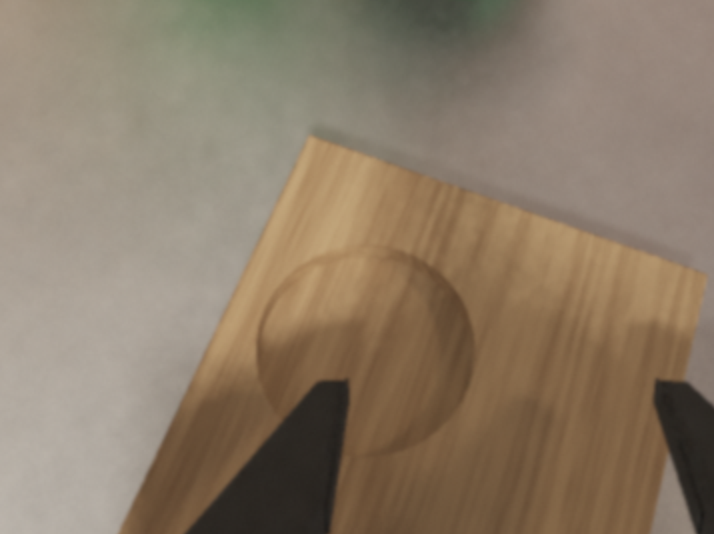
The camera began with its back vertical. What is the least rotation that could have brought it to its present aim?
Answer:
68 deg.
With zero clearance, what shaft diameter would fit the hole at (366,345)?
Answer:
36 mm.
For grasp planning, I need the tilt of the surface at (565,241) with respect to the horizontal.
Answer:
0 deg.
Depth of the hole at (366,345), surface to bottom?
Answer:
6 mm.
